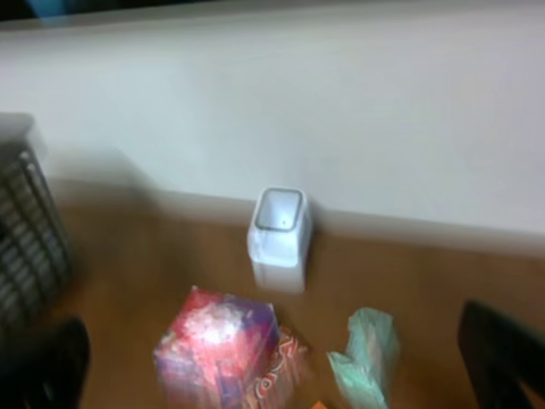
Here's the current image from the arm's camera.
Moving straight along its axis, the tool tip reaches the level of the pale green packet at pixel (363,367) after 0.250 meters.
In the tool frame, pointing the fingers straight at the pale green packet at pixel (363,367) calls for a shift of 0.120 meters to the right and 0.294 meters down.
